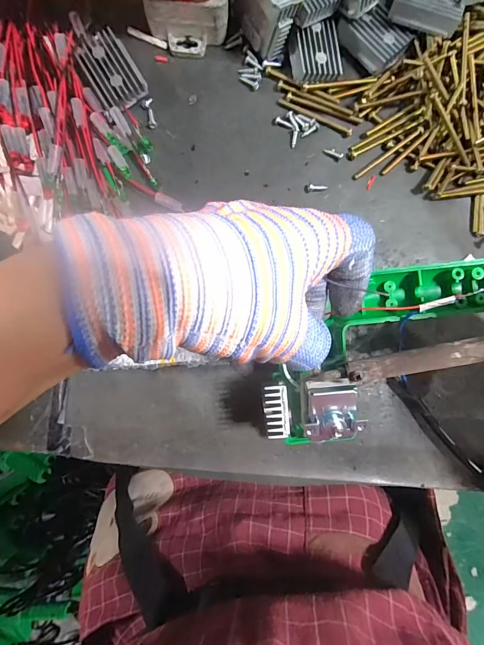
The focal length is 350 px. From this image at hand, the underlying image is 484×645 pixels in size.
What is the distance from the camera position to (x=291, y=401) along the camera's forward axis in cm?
21.9

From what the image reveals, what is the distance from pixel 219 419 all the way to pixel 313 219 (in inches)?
6.30

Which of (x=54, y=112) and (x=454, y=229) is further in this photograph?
(x=454, y=229)

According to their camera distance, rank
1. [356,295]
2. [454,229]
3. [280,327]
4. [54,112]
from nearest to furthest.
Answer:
[280,327]
[356,295]
[54,112]
[454,229]

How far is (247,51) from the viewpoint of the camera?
0.254 m

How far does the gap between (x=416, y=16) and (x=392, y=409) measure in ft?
0.882

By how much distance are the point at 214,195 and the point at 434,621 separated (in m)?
0.301

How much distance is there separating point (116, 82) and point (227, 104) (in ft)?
0.250

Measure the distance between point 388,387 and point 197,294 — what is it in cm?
19.6

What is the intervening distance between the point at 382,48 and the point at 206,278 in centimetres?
25.2

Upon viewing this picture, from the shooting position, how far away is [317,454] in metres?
0.251

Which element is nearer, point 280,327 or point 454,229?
point 280,327

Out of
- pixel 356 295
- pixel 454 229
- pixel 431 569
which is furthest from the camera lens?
pixel 431 569

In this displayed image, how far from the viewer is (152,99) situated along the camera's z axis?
0.826 feet

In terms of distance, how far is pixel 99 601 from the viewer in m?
0.298

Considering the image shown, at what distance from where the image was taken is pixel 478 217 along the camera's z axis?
0.857 ft

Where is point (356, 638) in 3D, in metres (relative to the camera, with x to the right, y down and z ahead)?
(0.058, 0.161, 0.179)

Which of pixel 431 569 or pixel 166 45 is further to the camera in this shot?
pixel 431 569

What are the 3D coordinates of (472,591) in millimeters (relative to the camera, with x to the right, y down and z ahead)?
(679, 792, 1038)

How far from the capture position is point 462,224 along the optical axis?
0.263 meters

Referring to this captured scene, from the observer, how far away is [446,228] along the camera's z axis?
0.861ft

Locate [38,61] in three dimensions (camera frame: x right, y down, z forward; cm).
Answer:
(-14.0, -18.0, 24.2)

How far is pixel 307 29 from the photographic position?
0.784 feet
